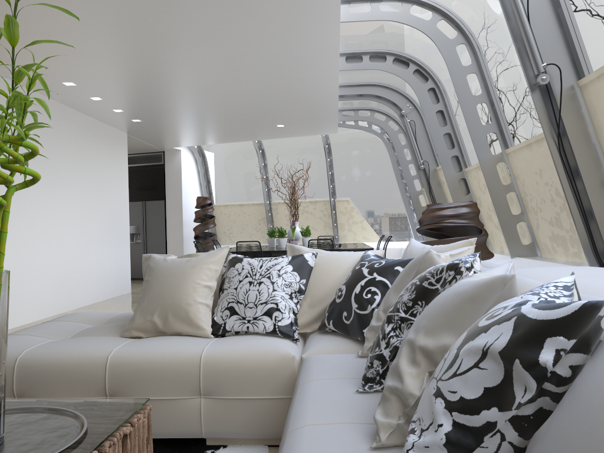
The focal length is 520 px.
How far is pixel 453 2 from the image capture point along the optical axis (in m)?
4.71

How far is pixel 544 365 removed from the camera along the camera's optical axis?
814 mm

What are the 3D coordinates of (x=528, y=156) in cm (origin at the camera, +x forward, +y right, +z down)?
(438, 190, -59)

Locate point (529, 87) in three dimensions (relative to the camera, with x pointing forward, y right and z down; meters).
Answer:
(3.40, 1.48, -0.90)

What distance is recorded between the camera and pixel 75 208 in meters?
7.60

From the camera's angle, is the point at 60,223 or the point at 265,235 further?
the point at 265,235

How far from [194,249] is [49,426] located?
34.3ft

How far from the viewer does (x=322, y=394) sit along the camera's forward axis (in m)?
1.77

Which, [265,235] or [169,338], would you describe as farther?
[265,235]

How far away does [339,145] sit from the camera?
1140 centimetres

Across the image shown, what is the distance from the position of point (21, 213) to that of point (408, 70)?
5.03m

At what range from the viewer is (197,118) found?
27.9 ft

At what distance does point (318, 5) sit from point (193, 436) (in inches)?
135

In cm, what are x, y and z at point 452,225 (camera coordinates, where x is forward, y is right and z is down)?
(408, 118, -1)

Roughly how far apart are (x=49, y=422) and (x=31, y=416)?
0.11 m

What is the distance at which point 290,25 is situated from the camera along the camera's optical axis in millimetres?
4734

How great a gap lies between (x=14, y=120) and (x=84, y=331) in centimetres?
418

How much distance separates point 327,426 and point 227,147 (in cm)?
1101

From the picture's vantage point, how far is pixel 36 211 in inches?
261

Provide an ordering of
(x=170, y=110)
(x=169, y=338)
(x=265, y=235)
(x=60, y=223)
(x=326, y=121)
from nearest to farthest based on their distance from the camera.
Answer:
(x=169, y=338), (x=60, y=223), (x=170, y=110), (x=326, y=121), (x=265, y=235)

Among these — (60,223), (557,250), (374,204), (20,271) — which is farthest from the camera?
(374,204)

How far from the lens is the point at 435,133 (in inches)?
255

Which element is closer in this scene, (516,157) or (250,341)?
(250,341)
